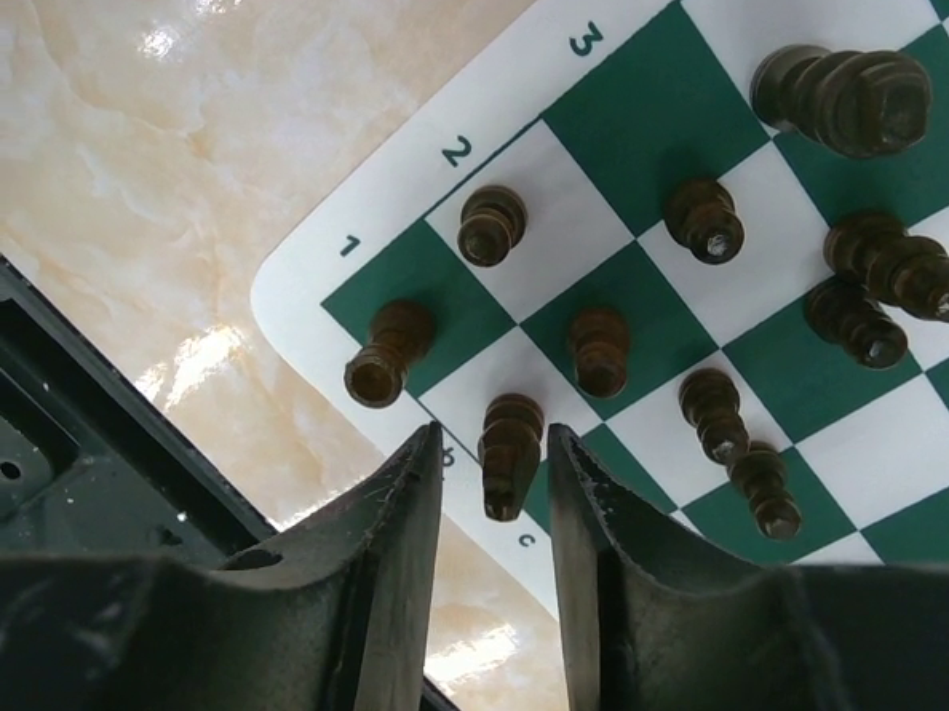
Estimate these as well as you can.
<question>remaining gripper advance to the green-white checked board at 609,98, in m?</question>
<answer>0.053m.</answer>
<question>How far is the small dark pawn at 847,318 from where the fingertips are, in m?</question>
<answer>0.084m.</answer>
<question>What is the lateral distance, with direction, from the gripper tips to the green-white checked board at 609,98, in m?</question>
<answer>Right: 0.026m.</answer>
